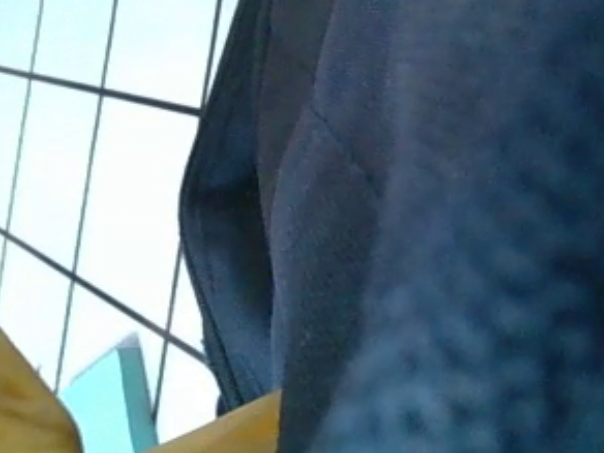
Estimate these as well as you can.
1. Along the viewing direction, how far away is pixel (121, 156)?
41.6 cm
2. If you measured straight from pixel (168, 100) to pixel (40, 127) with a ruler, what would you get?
14.5 cm
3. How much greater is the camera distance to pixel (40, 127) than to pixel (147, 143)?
9.7 cm
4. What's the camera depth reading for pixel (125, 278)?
40.8 cm
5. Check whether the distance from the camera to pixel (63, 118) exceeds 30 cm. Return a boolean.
True
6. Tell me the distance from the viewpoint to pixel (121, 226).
41.3 cm
